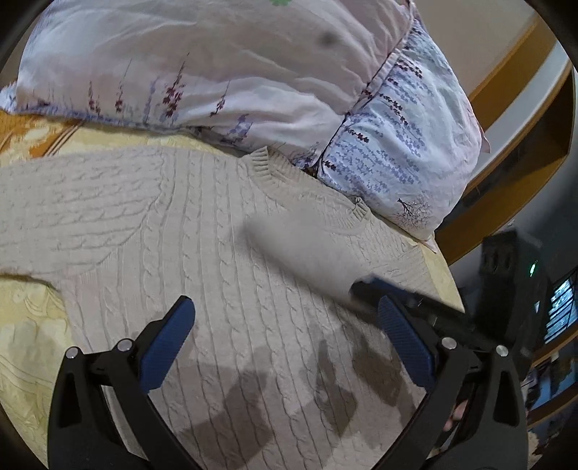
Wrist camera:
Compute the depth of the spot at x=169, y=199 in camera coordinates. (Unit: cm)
16.8 centimetres
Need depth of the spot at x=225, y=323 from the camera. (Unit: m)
0.142 metres
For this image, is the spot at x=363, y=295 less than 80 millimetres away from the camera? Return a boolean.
false
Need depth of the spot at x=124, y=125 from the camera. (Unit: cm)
18.4 centimetres
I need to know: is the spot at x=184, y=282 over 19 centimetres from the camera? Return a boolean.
false
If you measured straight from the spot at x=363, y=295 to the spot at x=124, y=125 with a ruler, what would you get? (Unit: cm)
31.1 centimetres
